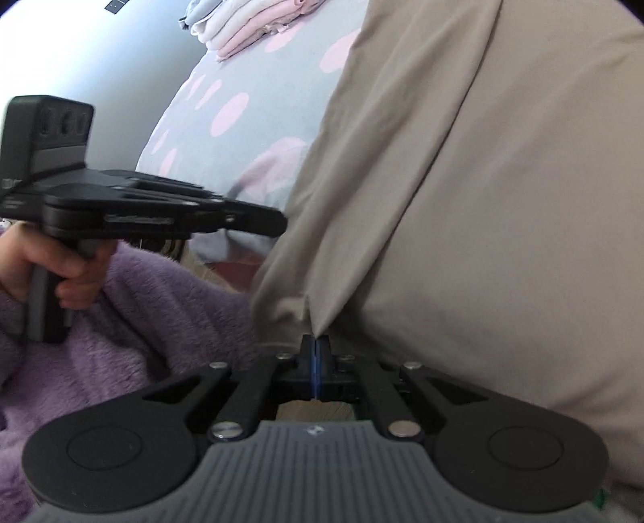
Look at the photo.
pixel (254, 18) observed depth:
13.9in.
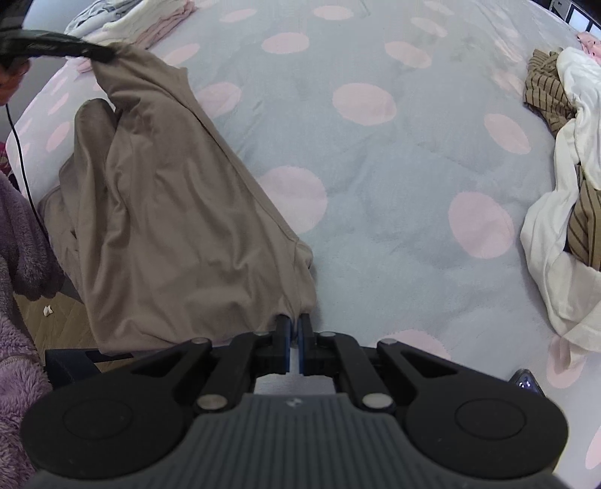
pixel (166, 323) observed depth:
7.5in.
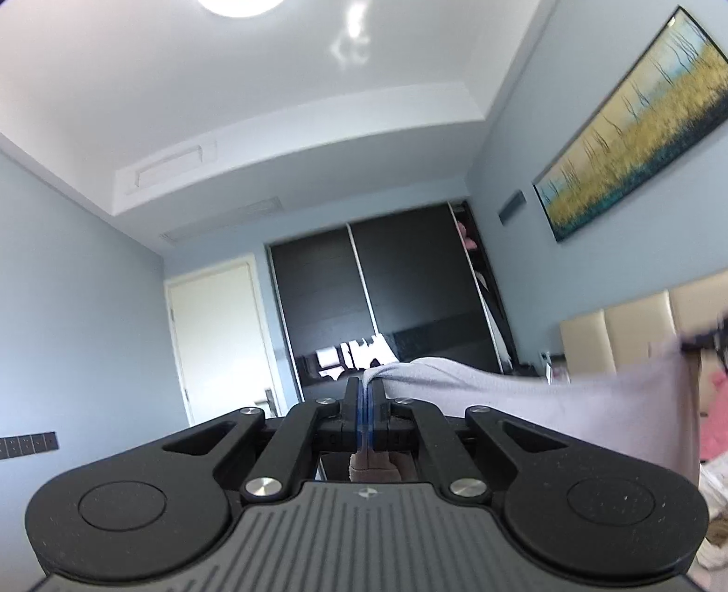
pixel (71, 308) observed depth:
58.0in.
